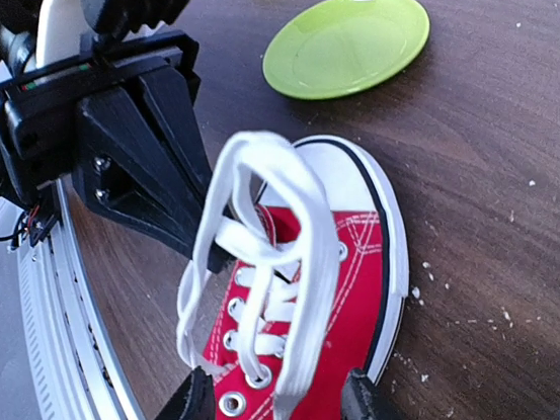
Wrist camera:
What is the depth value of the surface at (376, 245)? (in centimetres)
15.0 cm

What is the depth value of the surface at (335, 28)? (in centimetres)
28.9 cm

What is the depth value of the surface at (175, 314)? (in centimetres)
23.0 cm

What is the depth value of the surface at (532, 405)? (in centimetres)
11.0 cm

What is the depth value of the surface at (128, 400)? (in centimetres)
21.2 cm

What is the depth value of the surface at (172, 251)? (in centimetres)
26.1 cm

